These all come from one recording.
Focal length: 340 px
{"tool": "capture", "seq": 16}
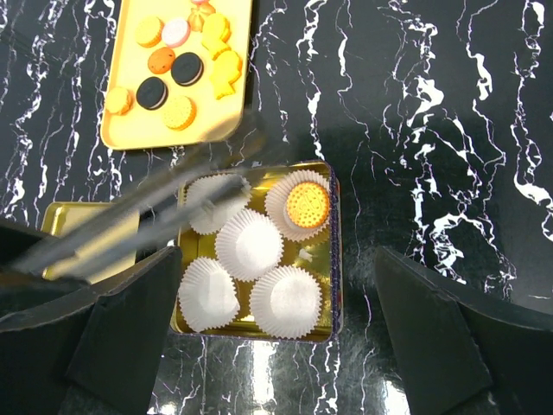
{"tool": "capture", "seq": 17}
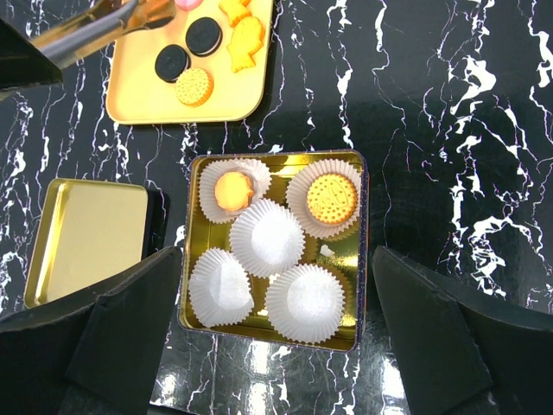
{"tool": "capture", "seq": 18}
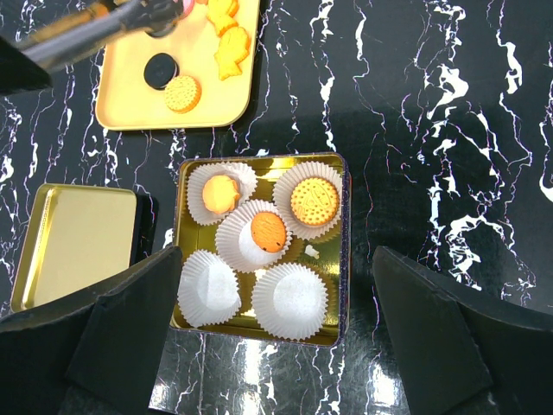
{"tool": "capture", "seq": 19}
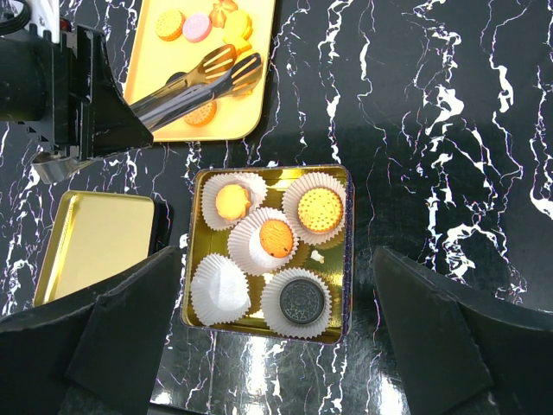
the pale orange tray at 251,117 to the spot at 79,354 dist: 15.1 inches
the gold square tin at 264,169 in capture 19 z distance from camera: 14.1 inches
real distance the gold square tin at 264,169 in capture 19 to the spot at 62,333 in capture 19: 11.7 inches
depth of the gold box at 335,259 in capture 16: 12.2 inches
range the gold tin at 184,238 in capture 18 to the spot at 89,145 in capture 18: 9.0 inches
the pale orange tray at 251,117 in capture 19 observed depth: 16.8 inches
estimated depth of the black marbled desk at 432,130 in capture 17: 12.6 inches
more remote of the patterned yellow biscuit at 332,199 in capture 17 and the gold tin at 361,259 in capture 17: the patterned yellow biscuit
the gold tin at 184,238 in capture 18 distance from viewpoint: 13.8 inches
